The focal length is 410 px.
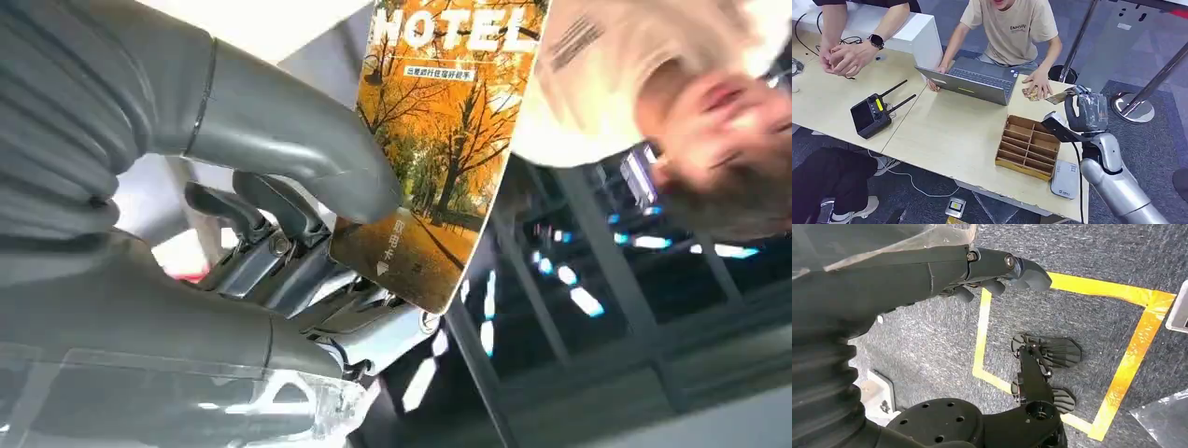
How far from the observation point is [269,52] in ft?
1.696
